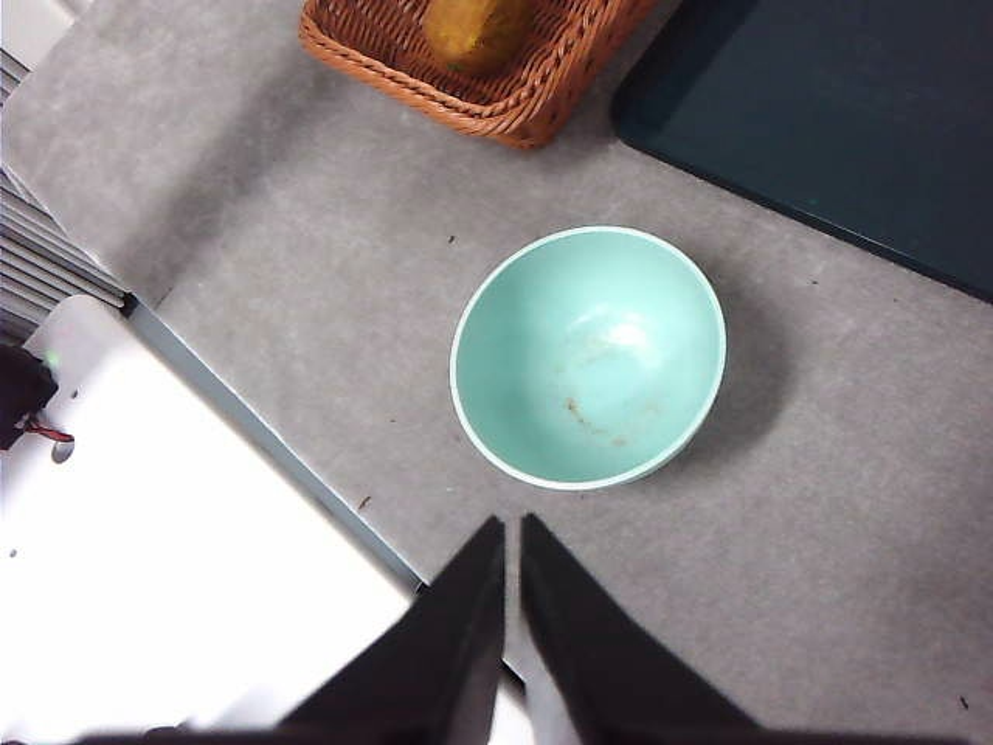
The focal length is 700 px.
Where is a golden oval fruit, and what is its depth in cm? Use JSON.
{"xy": [480, 27], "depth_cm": 39.9}
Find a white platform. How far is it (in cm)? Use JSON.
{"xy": [154, 545], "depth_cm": 40.5}
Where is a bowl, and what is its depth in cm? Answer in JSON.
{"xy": [588, 356], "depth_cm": 35.3}
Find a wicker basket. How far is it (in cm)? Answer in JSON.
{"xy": [464, 83], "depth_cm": 43.9}
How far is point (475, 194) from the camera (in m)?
0.417
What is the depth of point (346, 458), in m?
0.384
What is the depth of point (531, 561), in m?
0.102
